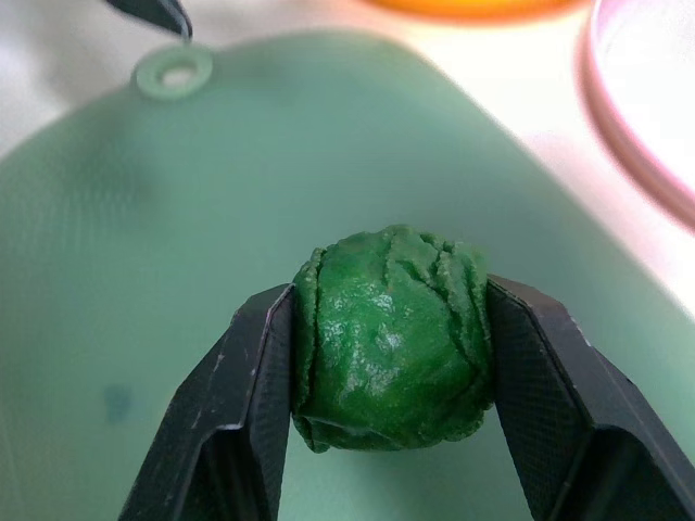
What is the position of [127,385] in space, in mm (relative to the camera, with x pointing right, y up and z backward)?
(-67, -39, -133)

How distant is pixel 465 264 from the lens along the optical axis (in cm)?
9.1

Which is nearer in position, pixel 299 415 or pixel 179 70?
pixel 299 415

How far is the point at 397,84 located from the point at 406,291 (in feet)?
0.470

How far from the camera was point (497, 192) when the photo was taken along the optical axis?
170 millimetres

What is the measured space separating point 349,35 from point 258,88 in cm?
5.7

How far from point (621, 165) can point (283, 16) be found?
0.575 ft

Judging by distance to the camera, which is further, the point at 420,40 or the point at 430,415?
the point at 420,40

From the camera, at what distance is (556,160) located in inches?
7.03

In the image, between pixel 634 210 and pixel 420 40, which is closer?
pixel 634 210

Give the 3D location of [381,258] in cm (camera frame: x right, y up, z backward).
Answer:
(0.8, 0.0, -8.9)

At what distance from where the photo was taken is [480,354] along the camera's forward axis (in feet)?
0.270

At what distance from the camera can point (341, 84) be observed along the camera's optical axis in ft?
0.641

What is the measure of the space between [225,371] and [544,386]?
49 mm

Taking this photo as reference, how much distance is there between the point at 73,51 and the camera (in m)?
0.209

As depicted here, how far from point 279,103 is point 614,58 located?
0.511 feet

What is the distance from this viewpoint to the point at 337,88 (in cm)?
19.4

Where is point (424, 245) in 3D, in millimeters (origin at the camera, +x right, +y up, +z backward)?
(18, 3, -92)

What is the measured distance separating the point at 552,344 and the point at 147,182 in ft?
0.517

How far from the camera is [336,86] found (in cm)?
19.5

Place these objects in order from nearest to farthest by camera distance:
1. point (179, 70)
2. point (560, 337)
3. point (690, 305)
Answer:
point (560, 337)
point (690, 305)
point (179, 70)

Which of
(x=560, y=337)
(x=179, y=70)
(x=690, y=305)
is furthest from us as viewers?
(x=179, y=70)

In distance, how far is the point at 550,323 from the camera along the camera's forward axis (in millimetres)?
70
